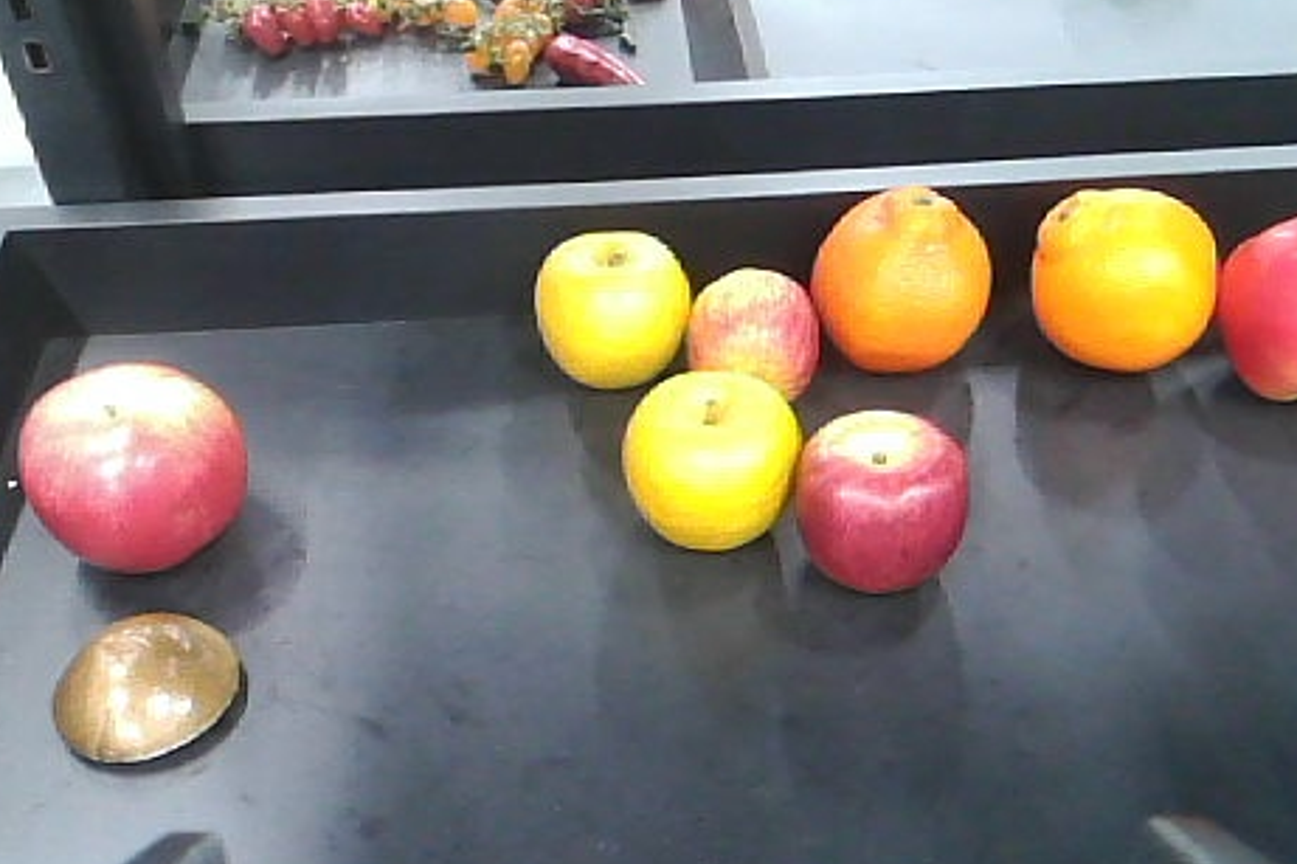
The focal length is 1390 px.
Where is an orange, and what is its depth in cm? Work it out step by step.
Pixel: (904, 277)
Endpoints: (836, 346), (967, 215)
Size in pixels = √((967 − 836)² + (346 − 215)²) = 185 px
Actual size ≈ 9.2 cm
Depth = focal length × actual size ÷ size in pixels = 1390 × 9.2 ÷ 185 = 69.1 cm
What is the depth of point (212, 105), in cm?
81.3
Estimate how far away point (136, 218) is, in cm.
72.9
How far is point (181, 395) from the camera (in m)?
0.608
